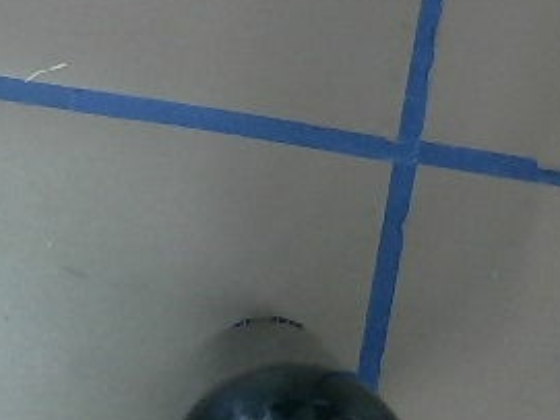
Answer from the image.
What's the distance from my viewpoint to the spot at [197, 371]? 16.0 inches.
Is the spot at [348, 369] at less than 40 inches from the camera? Yes.
If you measured straight from the spot at [255, 100] to the spot at [348, 369] with a ruler, what would you get? 4.8 inches.
Tell me the distance between the camera and the spot at [255, 100]. 15.9 inches.
Give me the range from the camera to the spot at [240, 321]. 16.0 inches.
Need depth of the spot at [556, 160] from the camera. 16.3 inches.
